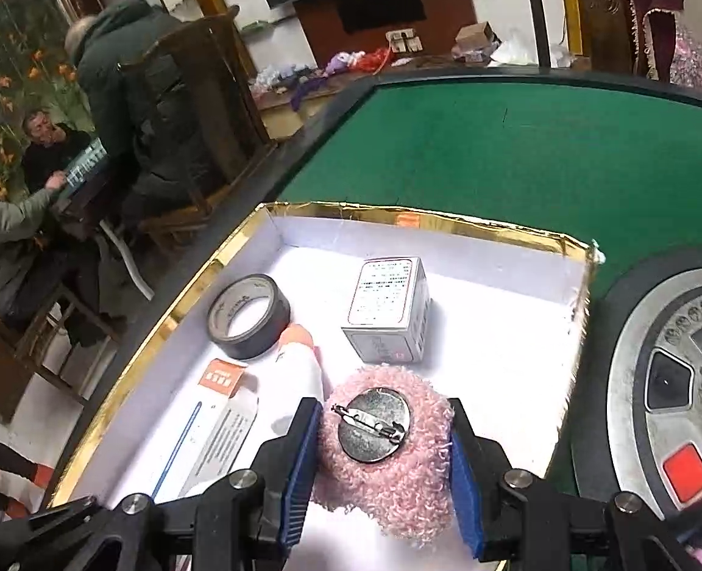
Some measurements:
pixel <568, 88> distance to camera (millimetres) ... 360
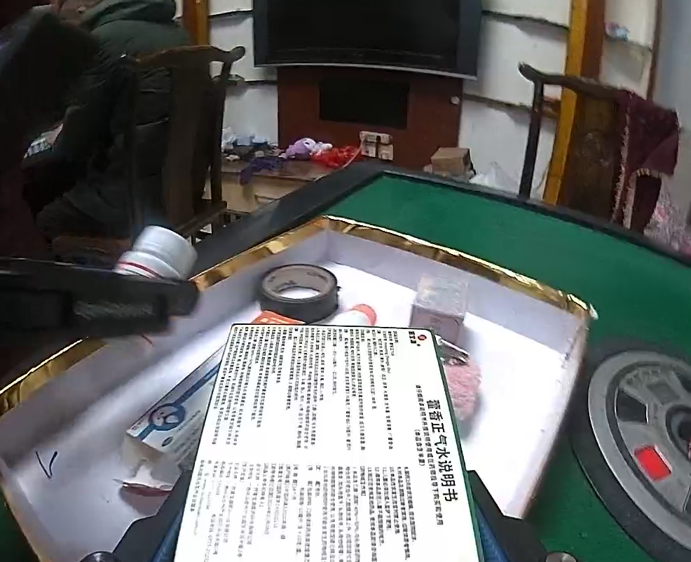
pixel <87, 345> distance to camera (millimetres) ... 205
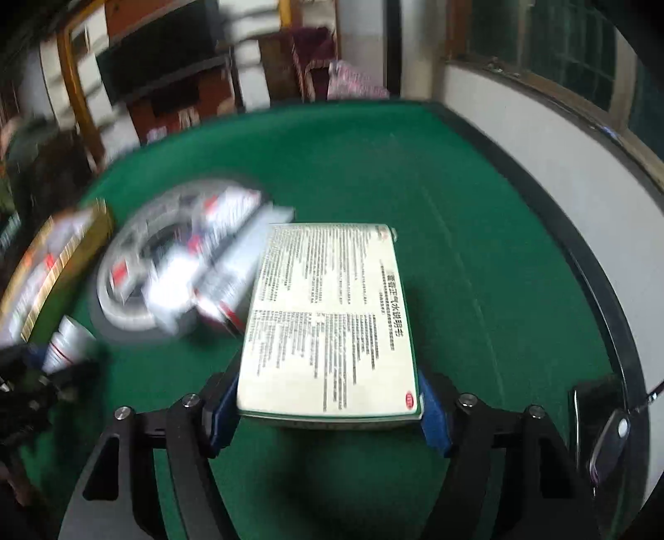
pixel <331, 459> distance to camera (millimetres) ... 106
